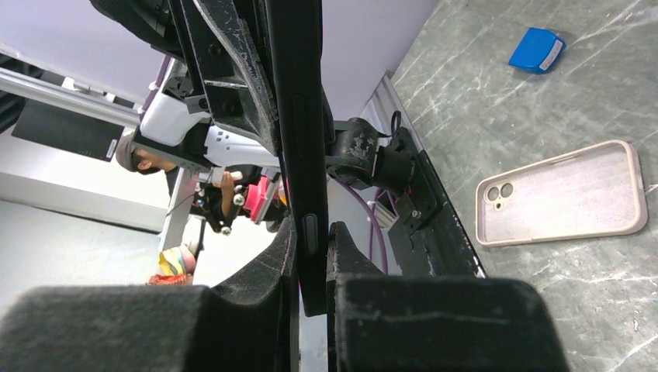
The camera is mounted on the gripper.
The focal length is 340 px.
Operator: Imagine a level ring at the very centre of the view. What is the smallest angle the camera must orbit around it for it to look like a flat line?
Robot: 21°
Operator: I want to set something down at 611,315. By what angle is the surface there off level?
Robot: 0°
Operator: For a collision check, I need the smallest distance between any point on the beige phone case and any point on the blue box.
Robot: 98 millimeters
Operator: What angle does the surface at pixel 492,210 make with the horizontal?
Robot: 3°
